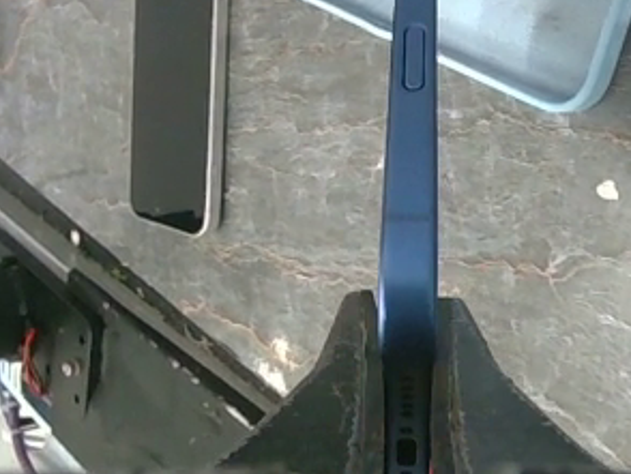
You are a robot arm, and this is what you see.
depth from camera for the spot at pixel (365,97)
0.325m.
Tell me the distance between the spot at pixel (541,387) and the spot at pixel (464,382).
0.189m.
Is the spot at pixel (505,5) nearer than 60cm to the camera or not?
Yep.
